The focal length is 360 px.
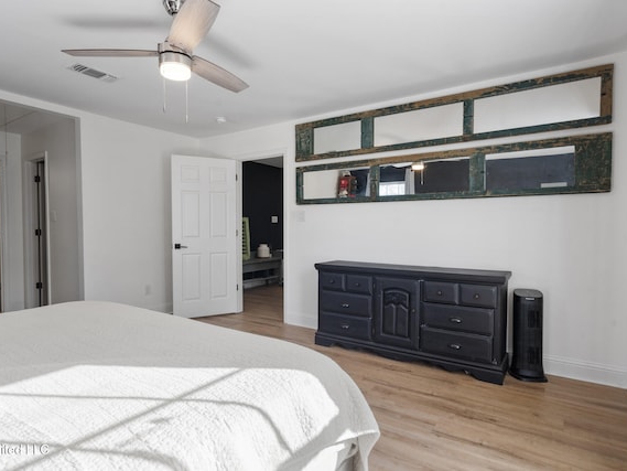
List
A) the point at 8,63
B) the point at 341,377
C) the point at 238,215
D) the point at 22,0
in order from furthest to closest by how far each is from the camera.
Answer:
the point at 238,215 → the point at 8,63 → the point at 22,0 → the point at 341,377

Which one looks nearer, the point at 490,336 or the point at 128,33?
the point at 128,33

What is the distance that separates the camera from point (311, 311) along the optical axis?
13.5ft

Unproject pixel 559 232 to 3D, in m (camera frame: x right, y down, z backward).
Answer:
(1.91, -0.03, -2.81)

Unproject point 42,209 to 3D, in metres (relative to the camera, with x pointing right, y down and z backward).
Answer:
(-3.72, -0.36, -4.78)

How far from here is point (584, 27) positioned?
225 centimetres

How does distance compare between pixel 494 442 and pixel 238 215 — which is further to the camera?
pixel 238 215

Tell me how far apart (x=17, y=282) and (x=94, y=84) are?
3.34 meters

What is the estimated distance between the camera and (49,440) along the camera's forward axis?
732 millimetres

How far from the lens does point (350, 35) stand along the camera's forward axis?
234cm

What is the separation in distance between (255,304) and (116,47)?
146 inches

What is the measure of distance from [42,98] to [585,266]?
4.96 metres

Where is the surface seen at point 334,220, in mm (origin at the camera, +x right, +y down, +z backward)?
(227, -170, -3923)

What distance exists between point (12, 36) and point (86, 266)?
7.52ft

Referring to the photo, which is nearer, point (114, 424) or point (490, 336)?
point (114, 424)

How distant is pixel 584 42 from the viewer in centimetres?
244

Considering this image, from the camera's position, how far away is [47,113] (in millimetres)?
3541

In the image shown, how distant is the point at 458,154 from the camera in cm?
318

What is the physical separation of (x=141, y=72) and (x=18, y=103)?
57.3 inches

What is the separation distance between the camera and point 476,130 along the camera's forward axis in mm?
3103

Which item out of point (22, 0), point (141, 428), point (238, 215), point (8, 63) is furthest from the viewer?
point (238, 215)

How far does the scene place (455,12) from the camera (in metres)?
2.09

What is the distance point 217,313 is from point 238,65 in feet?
10.1
